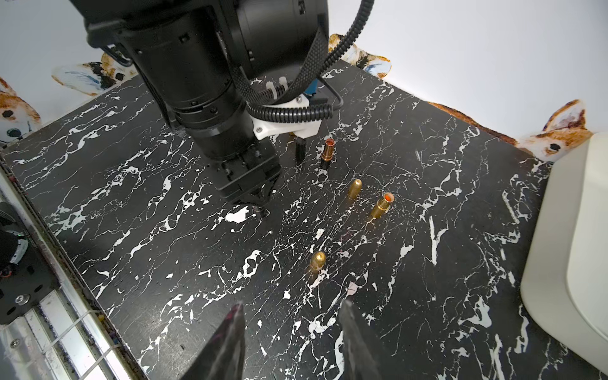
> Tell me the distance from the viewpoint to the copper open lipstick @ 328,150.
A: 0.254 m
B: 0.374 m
B
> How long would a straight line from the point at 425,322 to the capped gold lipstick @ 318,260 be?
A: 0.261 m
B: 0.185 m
B
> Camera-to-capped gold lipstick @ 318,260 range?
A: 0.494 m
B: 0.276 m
B
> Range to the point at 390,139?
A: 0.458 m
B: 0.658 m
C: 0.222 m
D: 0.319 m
A
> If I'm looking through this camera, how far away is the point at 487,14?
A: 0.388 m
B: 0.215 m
A
